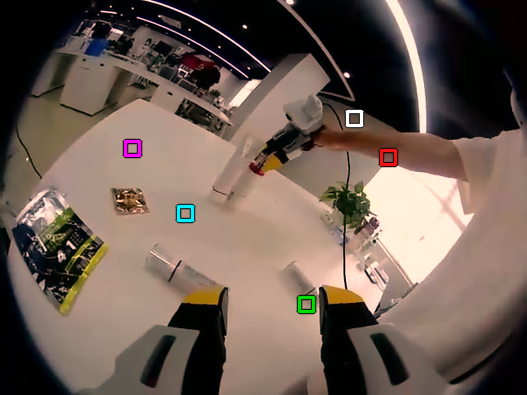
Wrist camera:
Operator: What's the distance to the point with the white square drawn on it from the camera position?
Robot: 270.1 cm.
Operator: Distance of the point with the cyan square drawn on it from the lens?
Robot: 30.9 cm.
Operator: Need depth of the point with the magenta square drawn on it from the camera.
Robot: 30.9 cm.
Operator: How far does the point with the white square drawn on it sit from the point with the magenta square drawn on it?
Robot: 343.1 cm.
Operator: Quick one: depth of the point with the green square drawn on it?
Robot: 33.7 cm.
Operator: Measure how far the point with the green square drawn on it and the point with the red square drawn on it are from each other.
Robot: 37.6 cm.
